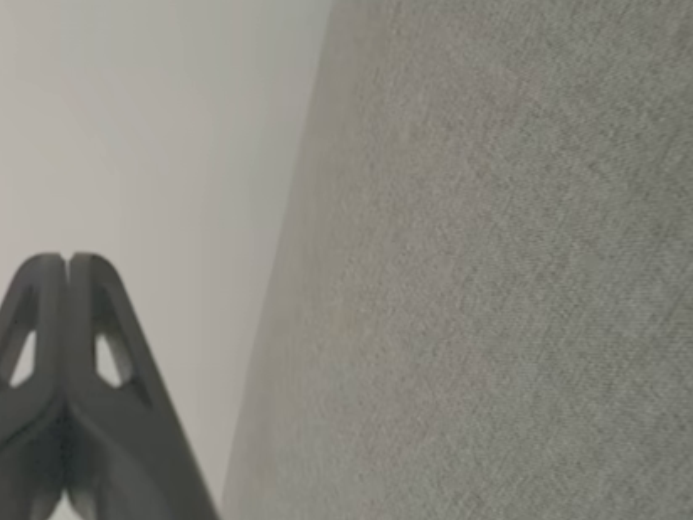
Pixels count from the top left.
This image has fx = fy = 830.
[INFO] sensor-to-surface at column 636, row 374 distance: 203 mm.
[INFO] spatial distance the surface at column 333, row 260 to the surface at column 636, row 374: 176 mm.
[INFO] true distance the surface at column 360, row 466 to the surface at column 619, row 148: 183 mm.
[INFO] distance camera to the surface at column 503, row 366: 247 mm.
